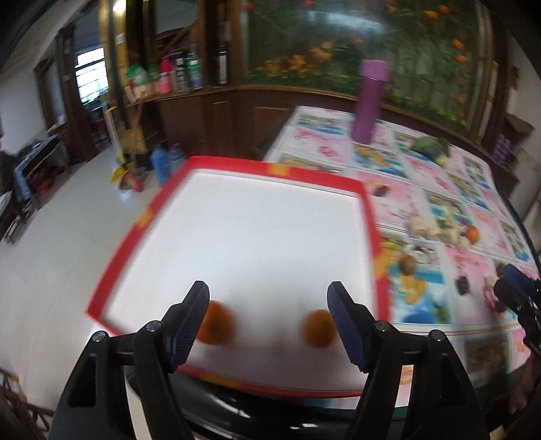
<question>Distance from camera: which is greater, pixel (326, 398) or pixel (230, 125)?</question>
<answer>Pixel (230, 125)</answer>
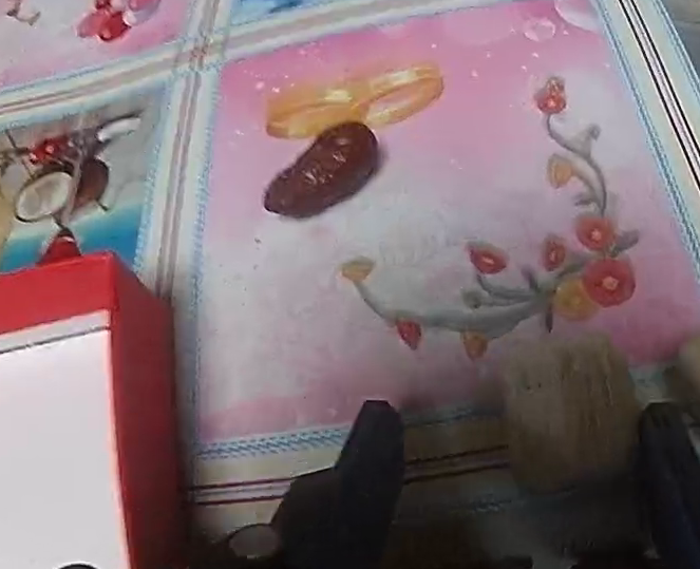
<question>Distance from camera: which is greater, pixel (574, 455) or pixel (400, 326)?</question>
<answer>Pixel (400, 326)</answer>
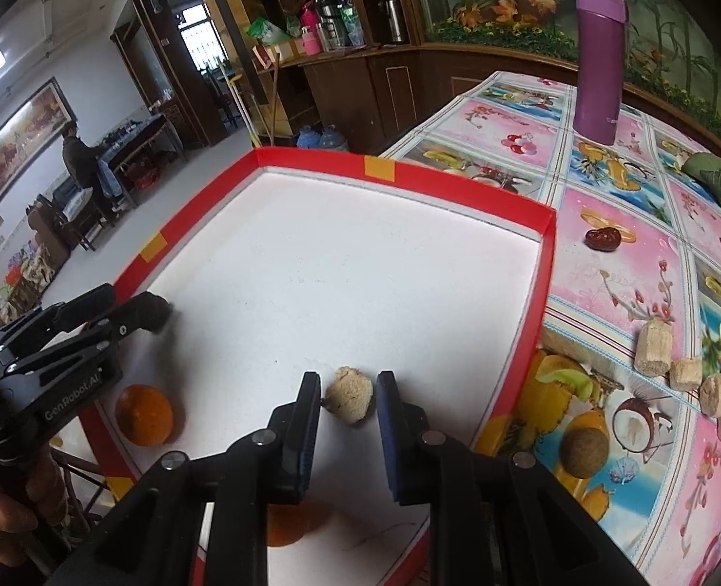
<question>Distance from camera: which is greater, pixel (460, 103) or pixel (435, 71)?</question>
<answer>Pixel (435, 71)</answer>
